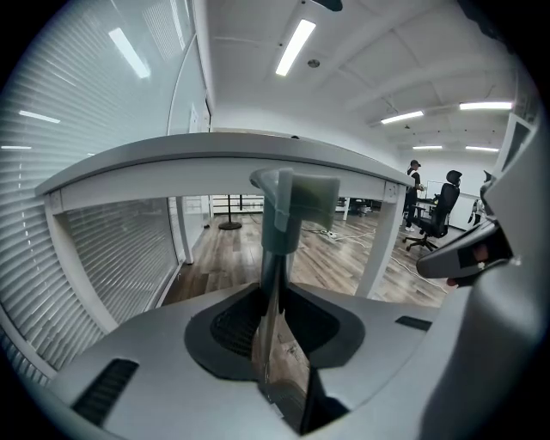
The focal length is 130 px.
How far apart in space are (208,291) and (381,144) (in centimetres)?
627.6

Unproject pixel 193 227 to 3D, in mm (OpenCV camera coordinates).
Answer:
(-960, 68, 1431)

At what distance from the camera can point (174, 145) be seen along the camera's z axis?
10.7cm

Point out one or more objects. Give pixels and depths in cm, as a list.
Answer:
- handle (290, 206): 7.0 cm

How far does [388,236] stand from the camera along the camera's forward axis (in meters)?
0.288

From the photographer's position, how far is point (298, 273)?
1024 mm

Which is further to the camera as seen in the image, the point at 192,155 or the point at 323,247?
the point at 323,247

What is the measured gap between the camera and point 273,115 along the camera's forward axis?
258.8 cm

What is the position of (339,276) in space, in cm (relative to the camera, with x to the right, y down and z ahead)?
(56.6, 46.3, 97.9)

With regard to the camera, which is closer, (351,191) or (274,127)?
(351,191)

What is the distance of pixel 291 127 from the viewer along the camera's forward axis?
110.01 inches

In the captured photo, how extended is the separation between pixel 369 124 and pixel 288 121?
300.4 cm

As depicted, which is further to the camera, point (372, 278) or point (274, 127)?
point (274, 127)

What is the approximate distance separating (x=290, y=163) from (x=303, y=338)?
177 mm

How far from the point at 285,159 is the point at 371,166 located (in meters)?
0.154

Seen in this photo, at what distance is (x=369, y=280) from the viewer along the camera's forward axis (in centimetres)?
34.8

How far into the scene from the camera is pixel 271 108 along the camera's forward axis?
2506 millimetres

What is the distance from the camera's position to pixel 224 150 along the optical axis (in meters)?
0.124
